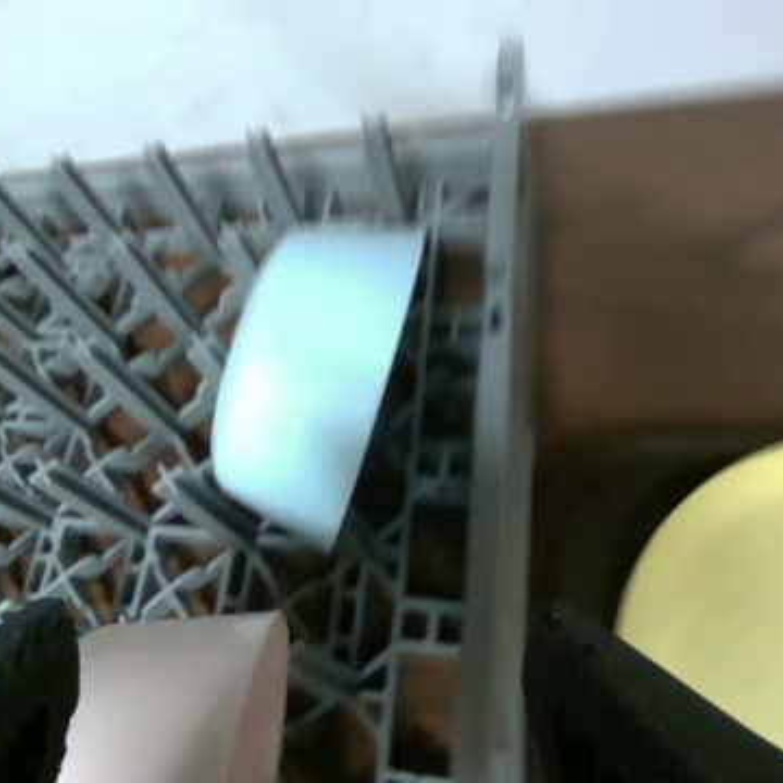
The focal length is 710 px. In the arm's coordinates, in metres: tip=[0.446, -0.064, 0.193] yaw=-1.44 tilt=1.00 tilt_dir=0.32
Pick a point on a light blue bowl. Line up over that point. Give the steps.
Light blue bowl: pixel (320, 370)
Where the gripper would land: (434, 738)
Gap right in the image ≈ -0.013 m
Gap up in the image ≈ 0.092 m
Image right, in the arm's axes = (cos(yaw), sin(yaw)) = (cos(-1.44), sin(-1.44)) = (0.130, -0.991)
Image up, in the arm's axes = (-sin(yaw), cos(yaw)) = (0.991, 0.130)
Move = gap right × image right + gap up × image up = -0.013 × (0.130, -0.991) + 0.092 × (0.991, 0.130) = (0.089, 0.025) m
Target = tip + move = (0.446, -0.064) + (0.089, 0.025) = (0.535, -0.039) m
Distance to move = √(0.089² + 0.025²) = 0.092 m
Lined up before moving (within 0.02 m)? 0.092 ≥ 0.02, so no
